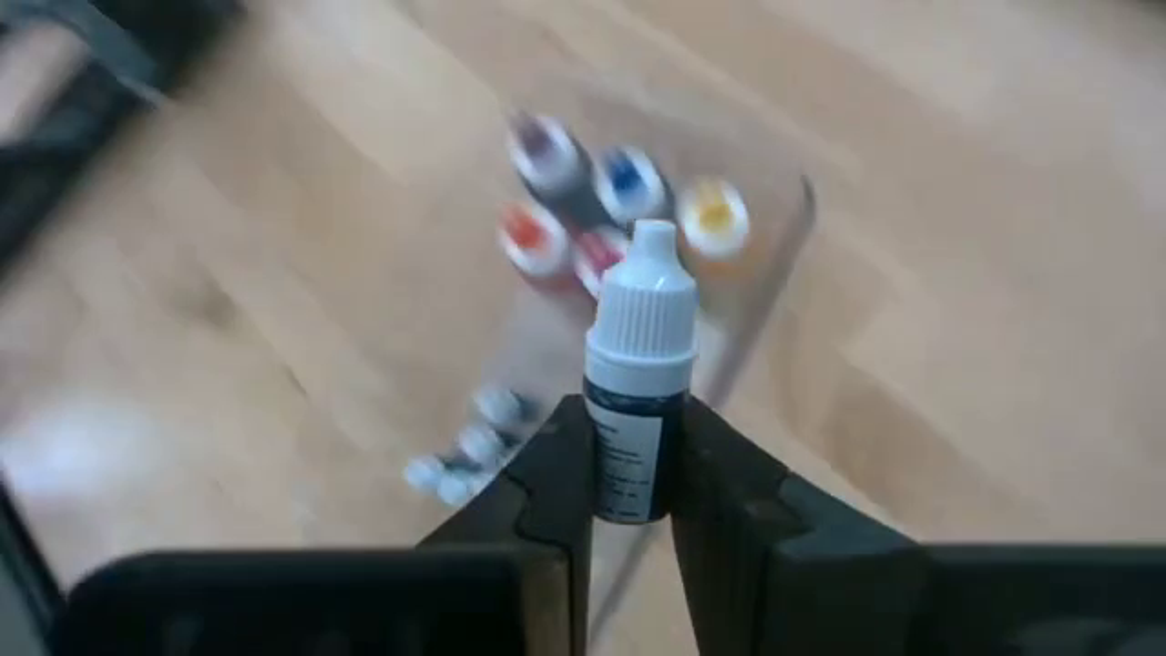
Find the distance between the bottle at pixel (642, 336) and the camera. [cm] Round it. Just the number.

9

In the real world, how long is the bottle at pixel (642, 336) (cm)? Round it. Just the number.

5

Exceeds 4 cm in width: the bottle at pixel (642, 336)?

No

